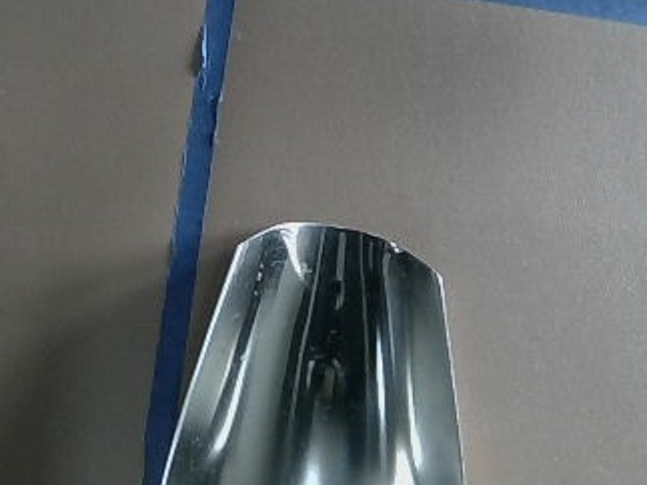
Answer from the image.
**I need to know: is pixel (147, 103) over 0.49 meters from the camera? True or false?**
false

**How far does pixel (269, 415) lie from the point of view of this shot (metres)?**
0.304

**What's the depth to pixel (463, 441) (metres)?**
0.335

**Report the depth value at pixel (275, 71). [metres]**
0.327

